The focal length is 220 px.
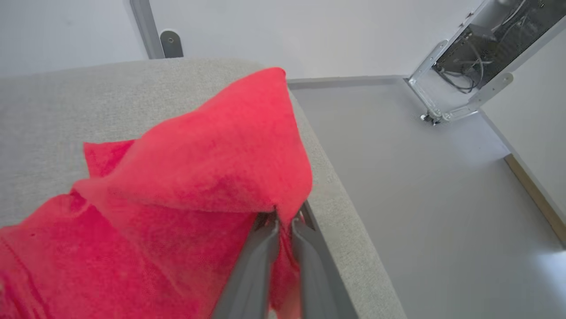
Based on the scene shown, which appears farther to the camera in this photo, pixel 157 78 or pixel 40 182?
pixel 157 78

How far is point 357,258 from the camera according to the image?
23.1 cm

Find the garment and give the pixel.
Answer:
(199,177)

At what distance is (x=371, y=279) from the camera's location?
22.2 centimetres

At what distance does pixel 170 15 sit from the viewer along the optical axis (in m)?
0.483

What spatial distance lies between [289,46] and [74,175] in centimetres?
62.8

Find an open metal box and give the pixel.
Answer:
(477, 57)

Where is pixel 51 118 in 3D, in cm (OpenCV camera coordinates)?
(-26.4, -4.6, 23.6)

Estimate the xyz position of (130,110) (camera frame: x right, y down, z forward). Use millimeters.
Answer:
(-187, -59, 263)

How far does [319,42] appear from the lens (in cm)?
69.0

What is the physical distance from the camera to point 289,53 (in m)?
0.687

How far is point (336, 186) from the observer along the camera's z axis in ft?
0.891

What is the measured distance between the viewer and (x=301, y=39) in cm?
66.0

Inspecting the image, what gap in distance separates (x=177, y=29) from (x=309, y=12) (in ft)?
1.149

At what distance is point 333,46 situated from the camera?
726mm

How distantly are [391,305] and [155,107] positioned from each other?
1.140 ft

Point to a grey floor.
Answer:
(419,177)

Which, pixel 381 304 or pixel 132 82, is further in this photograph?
pixel 132 82

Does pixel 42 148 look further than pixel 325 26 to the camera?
No

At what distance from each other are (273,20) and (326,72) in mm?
306
